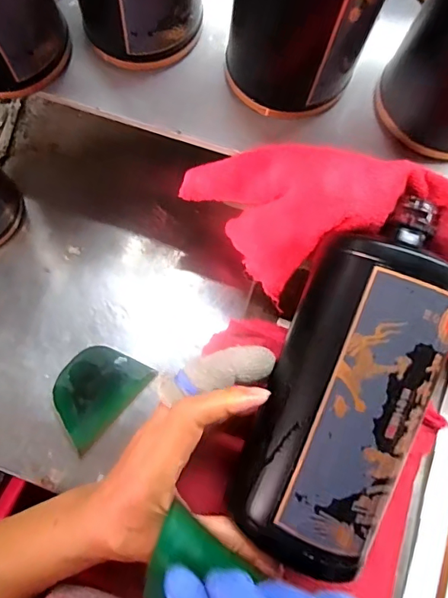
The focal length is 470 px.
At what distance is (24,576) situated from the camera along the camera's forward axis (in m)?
0.278

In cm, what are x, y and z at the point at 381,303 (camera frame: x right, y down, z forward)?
(7.4, 0.1, 23.8)

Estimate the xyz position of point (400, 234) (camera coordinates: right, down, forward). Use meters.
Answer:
(0.095, -0.036, 0.268)

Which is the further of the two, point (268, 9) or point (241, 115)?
point (241, 115)

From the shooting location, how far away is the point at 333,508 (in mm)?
240

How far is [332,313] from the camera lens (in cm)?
26.1

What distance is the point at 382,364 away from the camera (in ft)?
0.779

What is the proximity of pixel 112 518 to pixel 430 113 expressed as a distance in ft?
0.964

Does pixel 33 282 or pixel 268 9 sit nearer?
pixel 268 9

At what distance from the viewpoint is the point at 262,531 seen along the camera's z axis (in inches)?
10.29

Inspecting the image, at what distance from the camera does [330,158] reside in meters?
0.258

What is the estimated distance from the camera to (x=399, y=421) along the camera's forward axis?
0.242m

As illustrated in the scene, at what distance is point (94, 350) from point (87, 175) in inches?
6.37

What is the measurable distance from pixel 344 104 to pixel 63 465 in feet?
1.058

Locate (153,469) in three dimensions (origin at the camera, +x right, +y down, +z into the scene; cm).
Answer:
(-3.9, 9.0, 25.0)

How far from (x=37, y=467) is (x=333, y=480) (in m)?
0.224

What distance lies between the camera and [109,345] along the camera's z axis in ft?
1.210

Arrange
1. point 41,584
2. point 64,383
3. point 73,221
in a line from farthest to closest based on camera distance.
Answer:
point 73,221 → point 64,383 → point 41,584

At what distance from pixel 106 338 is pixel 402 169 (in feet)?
0.798

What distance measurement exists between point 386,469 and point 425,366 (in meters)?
0.055

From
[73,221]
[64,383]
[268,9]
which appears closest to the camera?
[268,9]

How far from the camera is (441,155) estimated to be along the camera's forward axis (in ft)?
0.959

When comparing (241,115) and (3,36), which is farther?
(241,115)
